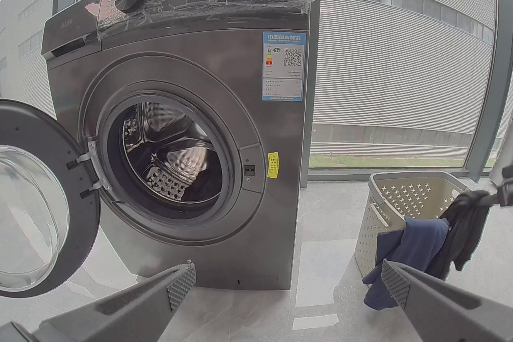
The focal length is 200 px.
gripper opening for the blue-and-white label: 7 cm
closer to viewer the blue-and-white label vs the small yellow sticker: the blue-and-white label
